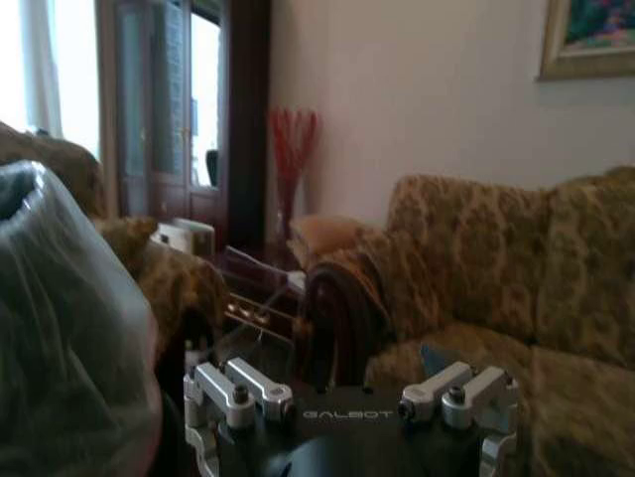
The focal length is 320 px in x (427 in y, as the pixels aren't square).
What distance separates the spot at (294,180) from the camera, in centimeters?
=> 234.3
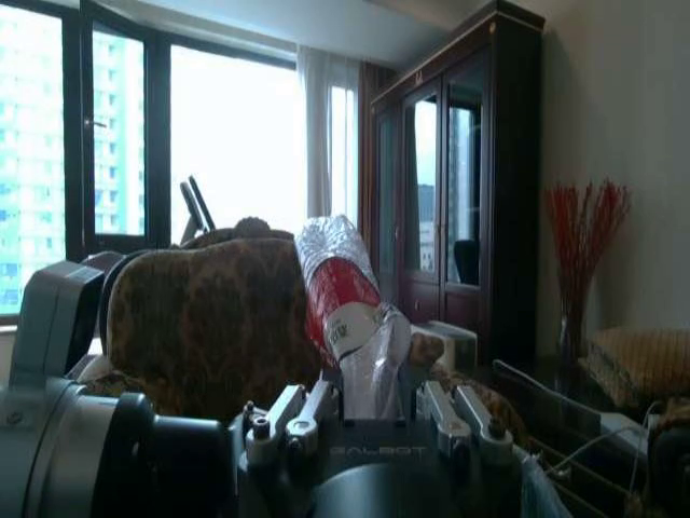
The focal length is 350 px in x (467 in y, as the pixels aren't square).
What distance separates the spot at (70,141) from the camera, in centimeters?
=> 258.2
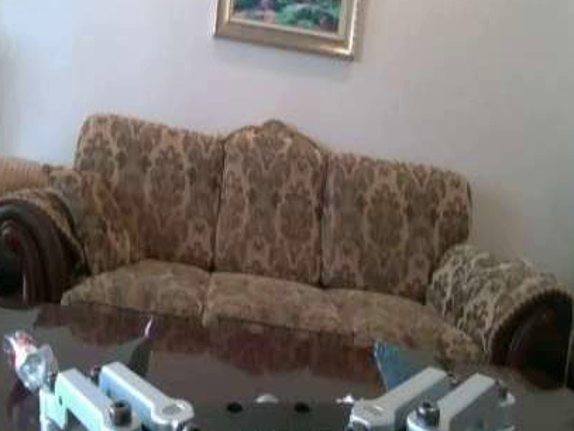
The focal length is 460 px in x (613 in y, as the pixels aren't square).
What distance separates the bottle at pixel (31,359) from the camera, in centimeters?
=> 83.2
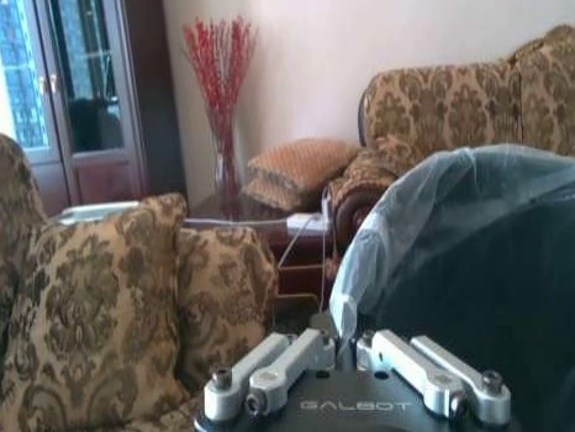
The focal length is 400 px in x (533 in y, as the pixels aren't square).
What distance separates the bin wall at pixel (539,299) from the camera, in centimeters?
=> 24.9
